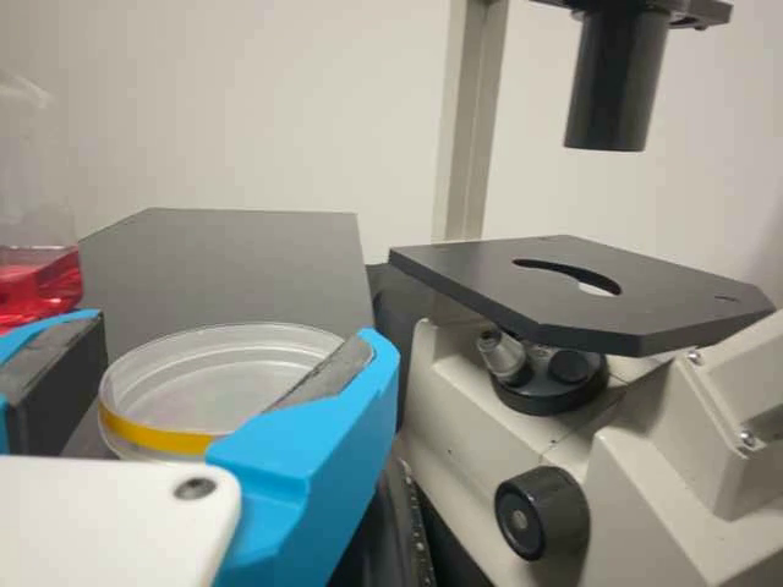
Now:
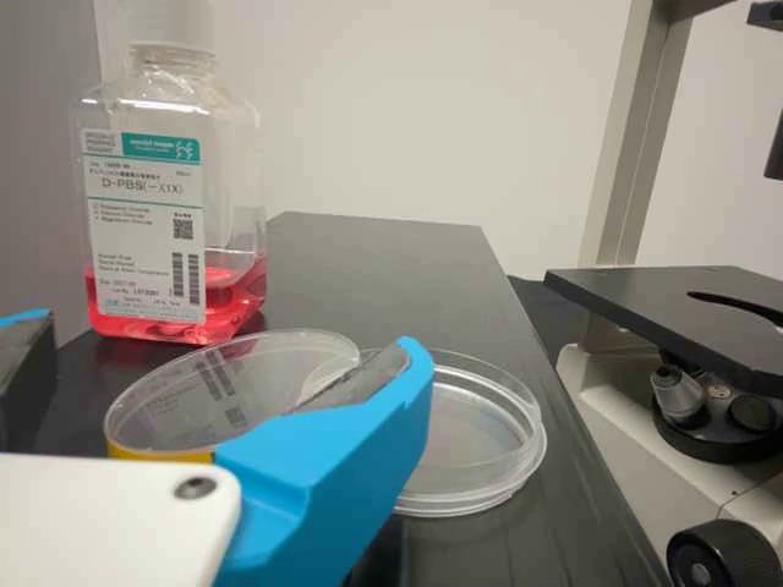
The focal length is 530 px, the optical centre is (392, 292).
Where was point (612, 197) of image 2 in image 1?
[451, 175]
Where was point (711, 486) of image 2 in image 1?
[534, 437]
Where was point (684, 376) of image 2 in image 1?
[505, 337]
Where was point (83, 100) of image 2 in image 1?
out of view
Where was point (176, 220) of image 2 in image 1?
out of view
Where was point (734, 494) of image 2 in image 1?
[553, 442]
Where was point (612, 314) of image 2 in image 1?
[439, 285]
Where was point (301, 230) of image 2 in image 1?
[158, 224]
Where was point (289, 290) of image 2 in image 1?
[120, 286]
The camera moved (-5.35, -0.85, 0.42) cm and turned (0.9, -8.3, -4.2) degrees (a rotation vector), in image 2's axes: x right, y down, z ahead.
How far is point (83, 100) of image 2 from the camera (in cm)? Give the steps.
Match in image 1: out of view, so can't triangulate
Estimated depth ≈ 24.8 cm
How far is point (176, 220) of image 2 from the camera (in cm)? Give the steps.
Match in image 1: out of view, so can't triangulate
Estimated depth ≈ 25.8 cm
